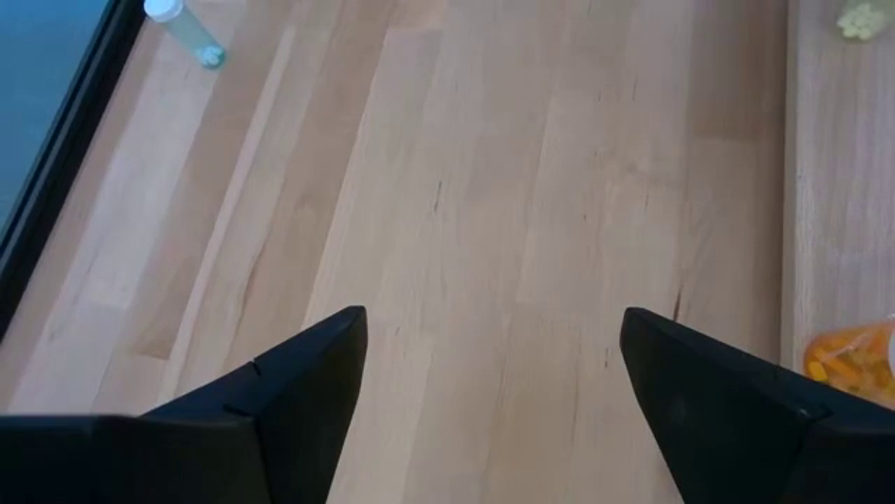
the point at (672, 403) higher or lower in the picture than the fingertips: Lower
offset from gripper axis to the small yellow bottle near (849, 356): Right 18 centimeters; down 6 centimeters
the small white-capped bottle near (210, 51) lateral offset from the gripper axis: Left 22 centimeters
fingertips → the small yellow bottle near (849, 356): 21 centimeters
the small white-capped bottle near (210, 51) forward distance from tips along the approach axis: 32 centimeters
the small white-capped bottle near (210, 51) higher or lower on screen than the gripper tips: Higher
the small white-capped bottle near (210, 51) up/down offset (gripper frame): Up 9 centimeters
